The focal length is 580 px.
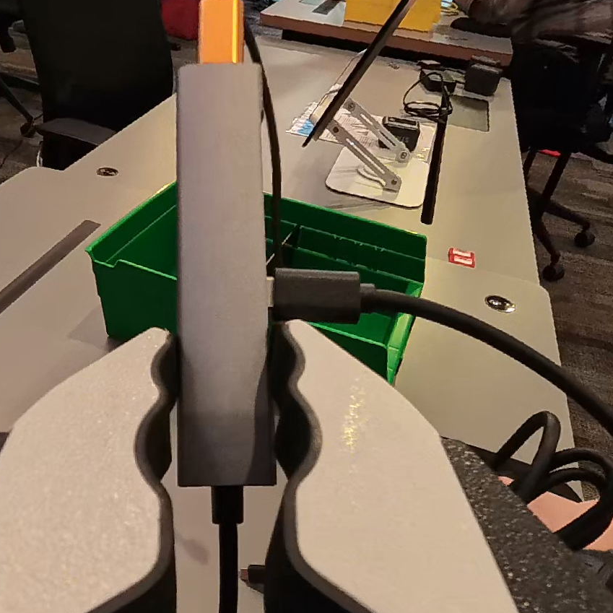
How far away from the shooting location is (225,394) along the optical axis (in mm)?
126

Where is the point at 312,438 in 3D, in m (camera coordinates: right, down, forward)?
(0.001, 0.022, 0.093)

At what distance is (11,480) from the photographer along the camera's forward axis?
0.08 m

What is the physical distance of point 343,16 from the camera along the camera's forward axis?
78.06 inches

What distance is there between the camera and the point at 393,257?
2.152 ft

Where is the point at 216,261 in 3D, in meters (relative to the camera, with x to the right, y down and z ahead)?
(-0.021, -0.010, 0.135)

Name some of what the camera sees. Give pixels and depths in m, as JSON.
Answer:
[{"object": "dark grey hub", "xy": [218, 203], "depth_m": 0.139}, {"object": "orange plug", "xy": [219, 27], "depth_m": 0.157}, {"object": "black USB-C plug", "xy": [315, 290], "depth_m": 0.139}, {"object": "green bin", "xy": [139, 271], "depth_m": 0.504}]

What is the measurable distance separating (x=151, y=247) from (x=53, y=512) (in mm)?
581

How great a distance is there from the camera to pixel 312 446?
9.1cm

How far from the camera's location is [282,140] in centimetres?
120.6

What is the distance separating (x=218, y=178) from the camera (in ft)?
0.46

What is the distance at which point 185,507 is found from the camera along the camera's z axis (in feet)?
1.40
